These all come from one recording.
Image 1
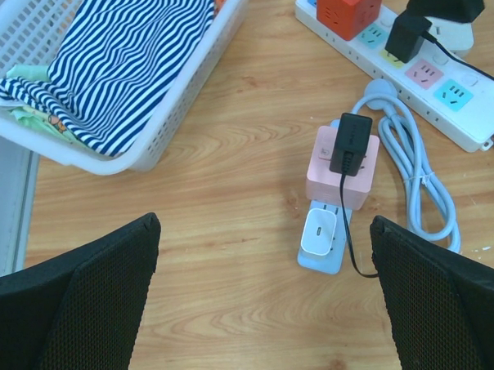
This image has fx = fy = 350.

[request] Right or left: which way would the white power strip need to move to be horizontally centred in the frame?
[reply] left
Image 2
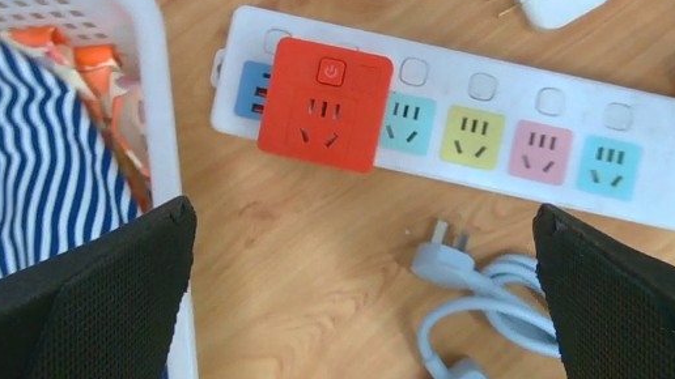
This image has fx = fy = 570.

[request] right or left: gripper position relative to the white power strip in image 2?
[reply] left
